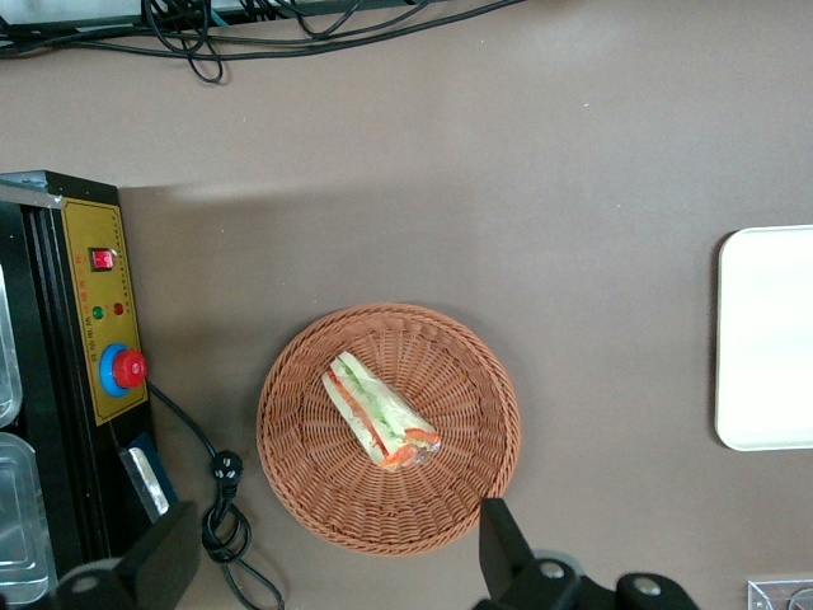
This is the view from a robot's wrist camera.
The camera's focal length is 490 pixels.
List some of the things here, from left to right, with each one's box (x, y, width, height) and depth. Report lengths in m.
1. clear plastic container: [0, 266, 22, 162], 0.456 m
2. black power cord: [0, 0, 525, 84], 0.562 m
3. black yellow control box: [0, 172, 152, 404], 0.466 m
4. black power cord: [147, 381, 138, 229], 0.584 m
5. brown wicker basket: [258, 304, 262, 251], 0.593 m
6. wrapped sandwich: [321, 352, 120, 118], 0.502 m
7. white rectangular tray: [716, 225, 97, 226], 0.588 m

